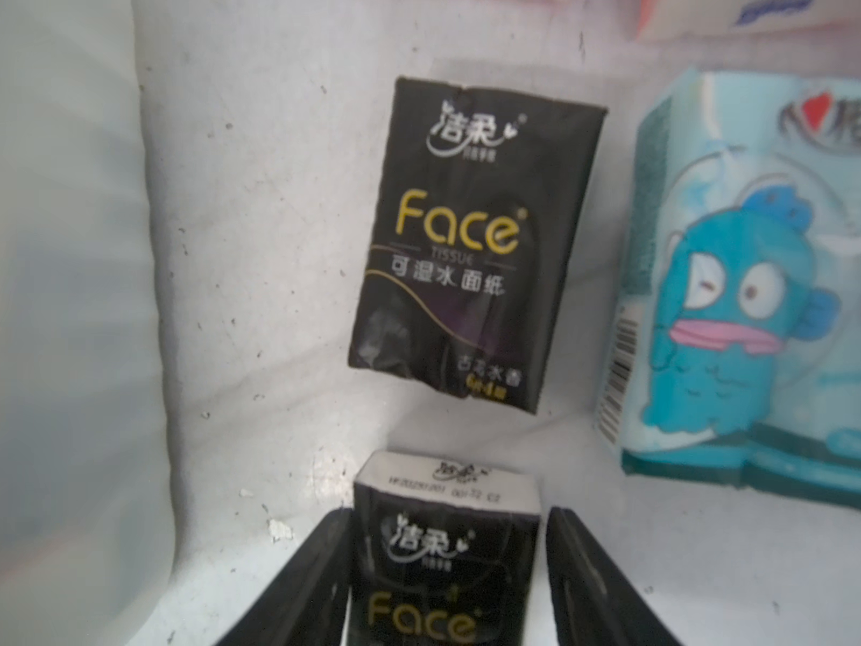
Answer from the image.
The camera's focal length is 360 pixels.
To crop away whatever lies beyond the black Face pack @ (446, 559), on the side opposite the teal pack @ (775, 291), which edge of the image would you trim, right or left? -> left
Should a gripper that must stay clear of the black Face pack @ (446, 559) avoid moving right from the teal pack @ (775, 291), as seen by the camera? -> no
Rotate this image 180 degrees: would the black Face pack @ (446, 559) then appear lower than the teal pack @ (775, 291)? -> no
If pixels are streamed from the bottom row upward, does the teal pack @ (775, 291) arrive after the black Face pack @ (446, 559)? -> yes
